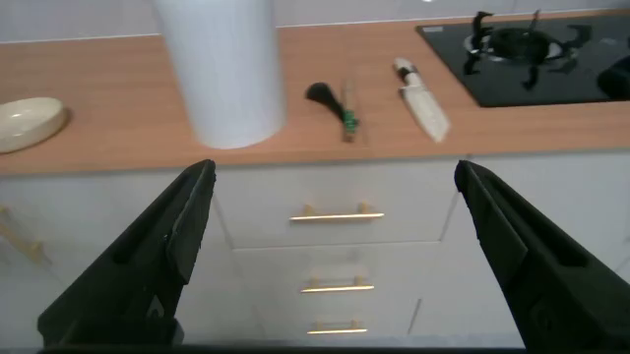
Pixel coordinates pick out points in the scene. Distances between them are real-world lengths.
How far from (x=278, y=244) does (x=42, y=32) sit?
863 millimetres

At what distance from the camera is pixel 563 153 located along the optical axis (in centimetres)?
43.4

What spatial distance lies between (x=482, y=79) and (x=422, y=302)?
0.491m

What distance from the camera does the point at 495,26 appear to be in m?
0.722

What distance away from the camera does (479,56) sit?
0.628 meters

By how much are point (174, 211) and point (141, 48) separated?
0.778 metres

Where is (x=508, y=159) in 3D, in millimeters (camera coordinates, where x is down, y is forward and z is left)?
(-23, 440, -268)

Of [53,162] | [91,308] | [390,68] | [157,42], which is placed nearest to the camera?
[91,308]

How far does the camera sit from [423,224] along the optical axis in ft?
1.806

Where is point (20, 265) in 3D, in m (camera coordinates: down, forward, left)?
(0.183, 0.649, 0.597)

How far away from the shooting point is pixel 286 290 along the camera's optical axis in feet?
2.276

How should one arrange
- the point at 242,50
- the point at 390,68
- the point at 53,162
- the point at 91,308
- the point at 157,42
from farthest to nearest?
the point at 157,42
the point at 390,68
the point at 53,162
the point at 242,50
the point at 91,308

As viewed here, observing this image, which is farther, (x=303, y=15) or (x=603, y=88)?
(x=303, y=15)

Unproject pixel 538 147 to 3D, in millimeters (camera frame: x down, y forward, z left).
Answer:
(-37, 421, -297)

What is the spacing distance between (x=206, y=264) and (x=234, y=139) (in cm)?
31.1

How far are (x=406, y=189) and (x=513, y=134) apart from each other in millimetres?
163

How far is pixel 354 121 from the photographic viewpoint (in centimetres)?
45.6

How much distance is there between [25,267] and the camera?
25.78 inches

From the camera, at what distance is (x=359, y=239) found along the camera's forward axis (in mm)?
575

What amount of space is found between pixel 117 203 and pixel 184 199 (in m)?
0.497

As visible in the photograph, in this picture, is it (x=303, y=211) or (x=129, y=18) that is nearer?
(x=303, y=211)

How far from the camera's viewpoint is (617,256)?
599mm

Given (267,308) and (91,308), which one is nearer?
(91,308)
